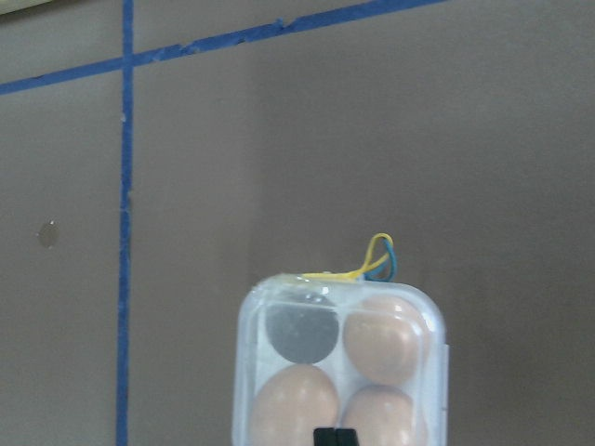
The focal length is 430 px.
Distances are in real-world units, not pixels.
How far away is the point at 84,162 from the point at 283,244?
0.18 meters

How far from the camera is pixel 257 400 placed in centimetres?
22.1

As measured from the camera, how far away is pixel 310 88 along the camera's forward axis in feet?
0.93

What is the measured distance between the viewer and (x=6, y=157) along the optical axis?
14.65 inches

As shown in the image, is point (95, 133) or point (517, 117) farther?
point (95, 133)

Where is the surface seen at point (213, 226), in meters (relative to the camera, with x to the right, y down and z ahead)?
(-0.059, 0.003, 0.299)

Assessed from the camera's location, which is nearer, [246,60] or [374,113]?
[374,113]

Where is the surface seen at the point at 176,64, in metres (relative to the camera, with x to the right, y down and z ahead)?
(-0.091, -0.117, 0.320)

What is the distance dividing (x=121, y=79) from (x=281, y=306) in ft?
0.74

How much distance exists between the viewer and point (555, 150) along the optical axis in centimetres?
23.4

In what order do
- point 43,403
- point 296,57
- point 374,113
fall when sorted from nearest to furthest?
point 374,113
point 296,57
point 43,403

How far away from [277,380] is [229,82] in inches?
7.95

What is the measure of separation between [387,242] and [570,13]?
0.531 ft

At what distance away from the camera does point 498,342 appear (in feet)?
0.77

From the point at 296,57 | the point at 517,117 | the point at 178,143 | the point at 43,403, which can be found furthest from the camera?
the point at 43,403

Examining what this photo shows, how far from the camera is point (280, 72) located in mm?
291

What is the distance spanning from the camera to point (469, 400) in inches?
9.38

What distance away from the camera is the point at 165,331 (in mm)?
307

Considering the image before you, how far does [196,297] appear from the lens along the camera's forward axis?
300 millimetres

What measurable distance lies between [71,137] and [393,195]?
0.26m

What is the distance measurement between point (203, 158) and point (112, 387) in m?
0.18

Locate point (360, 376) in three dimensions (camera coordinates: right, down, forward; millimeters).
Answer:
(31, 79, 217)

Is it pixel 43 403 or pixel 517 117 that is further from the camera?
pixel 43 403
